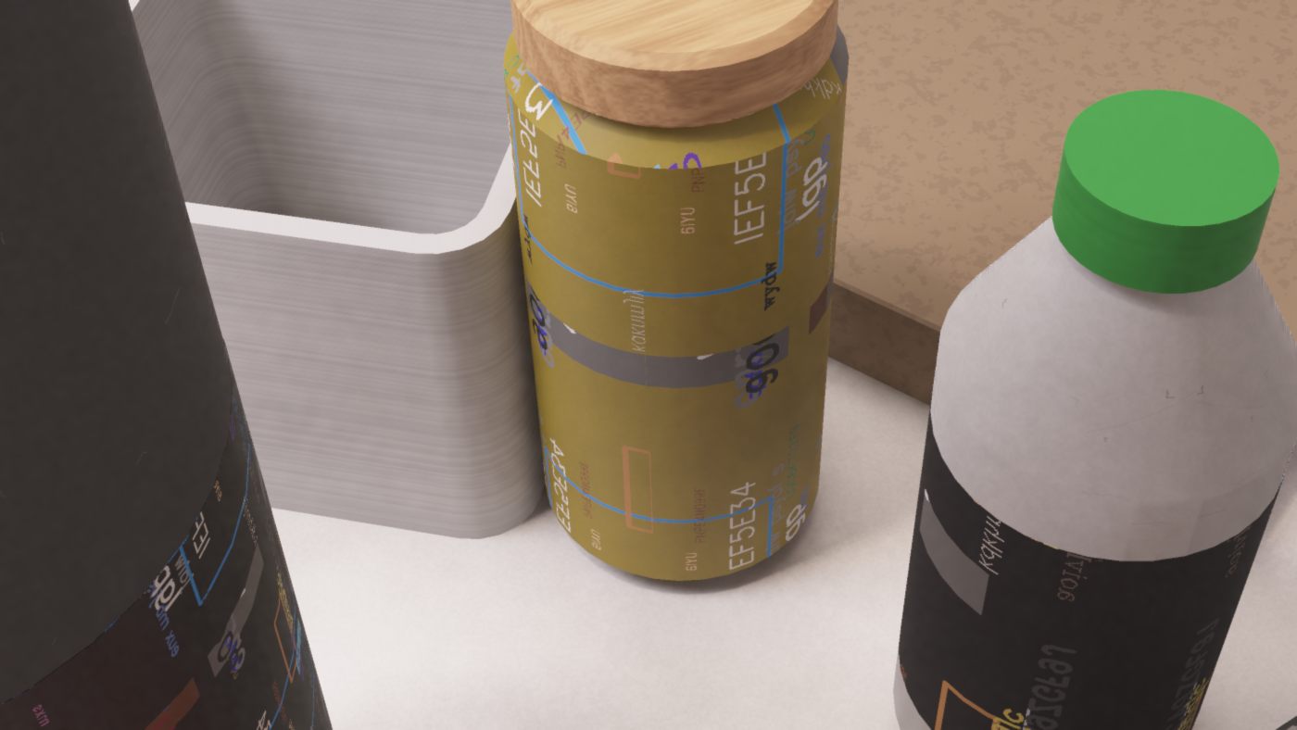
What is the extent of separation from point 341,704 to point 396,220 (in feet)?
0.449

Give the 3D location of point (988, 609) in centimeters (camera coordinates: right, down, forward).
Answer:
(5.7, 4.1, 30.3)

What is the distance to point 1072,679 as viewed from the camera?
305mm

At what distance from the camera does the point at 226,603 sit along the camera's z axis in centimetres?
21.2

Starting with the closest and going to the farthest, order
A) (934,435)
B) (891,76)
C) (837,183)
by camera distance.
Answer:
(934,435) → (837,183) → (891,76)

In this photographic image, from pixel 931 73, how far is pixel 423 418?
6.76 inches

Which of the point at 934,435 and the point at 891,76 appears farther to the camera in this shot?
the point at 891,76

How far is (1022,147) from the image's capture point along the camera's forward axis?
43.9 cm

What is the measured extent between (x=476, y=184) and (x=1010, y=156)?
12.9 centimetres

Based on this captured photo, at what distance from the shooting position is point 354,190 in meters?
0.449

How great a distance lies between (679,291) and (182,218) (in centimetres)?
13.4

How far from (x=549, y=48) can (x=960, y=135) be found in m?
0.176

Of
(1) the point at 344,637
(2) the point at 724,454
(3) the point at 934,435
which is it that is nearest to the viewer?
(3) the point at 934,435

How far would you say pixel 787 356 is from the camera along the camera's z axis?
33.9 centimetres

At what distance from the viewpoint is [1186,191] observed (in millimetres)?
254

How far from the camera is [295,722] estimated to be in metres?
0.243

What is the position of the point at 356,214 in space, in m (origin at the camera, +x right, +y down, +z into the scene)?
(-0.073, -0.038, 0.455)

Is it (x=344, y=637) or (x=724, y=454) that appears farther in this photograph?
(x=344, y=637)

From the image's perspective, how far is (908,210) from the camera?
1.391 ft

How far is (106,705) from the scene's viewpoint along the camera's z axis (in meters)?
0.196

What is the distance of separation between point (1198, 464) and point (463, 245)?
0.137 meters

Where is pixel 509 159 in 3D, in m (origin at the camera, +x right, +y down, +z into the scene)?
(-0.027, -0.039, 0.349)

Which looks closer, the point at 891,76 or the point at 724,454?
the point at 724,454
